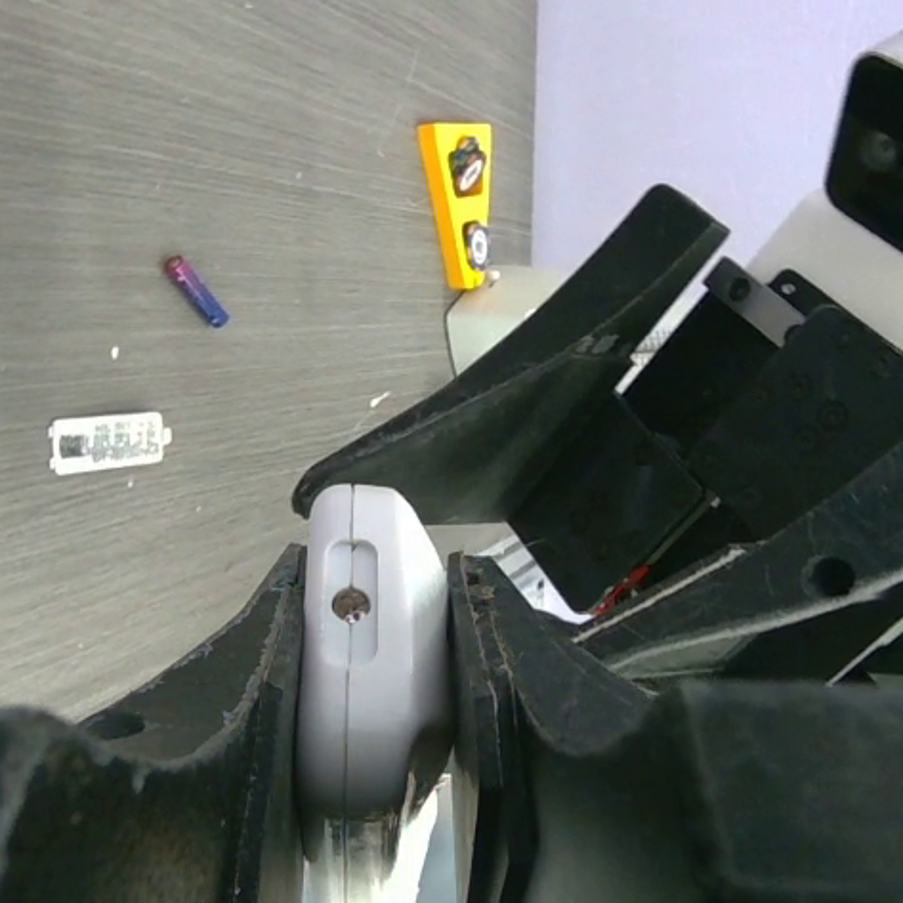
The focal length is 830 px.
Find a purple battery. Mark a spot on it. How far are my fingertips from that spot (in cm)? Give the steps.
Where the fingertips would meet: pixel (392, 562), depth: about 14.9 cm
Purple battery: pixel (176, 268), depth: about 40.2 cm
Ahead = object depth - fingertip depth = 40.2 - 14.9 = 25.3 cm
Right of the fingertips: about -11.1 cm
Down from the fingertips: about -11.2 cm
Total distance = sqrt(ahead^2 + right^2 + down^2) = sqrt(25.3^2 + (-11.1)^2 + (-11.2)^2) = 29.8 cm
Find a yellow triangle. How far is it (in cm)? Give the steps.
Location: (447, 138)
Edge pixels: (455, 123), (455, 287)
Size in pixels = 287 - 123 = 164 px
Actual size: about 12.3 cm
Distance = focal length * actual size / size in pixels = 830 * 12.3 / 164 = 62.2 cm
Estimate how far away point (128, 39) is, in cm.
37.2
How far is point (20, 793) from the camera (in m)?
0.035
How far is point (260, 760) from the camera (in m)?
0.074
